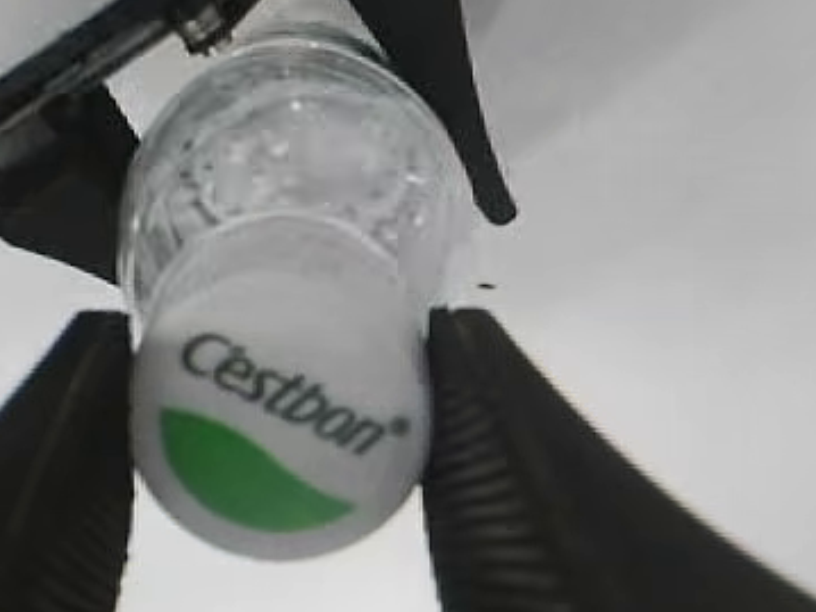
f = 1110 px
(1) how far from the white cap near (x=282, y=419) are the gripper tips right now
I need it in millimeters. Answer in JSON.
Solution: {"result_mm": 11}
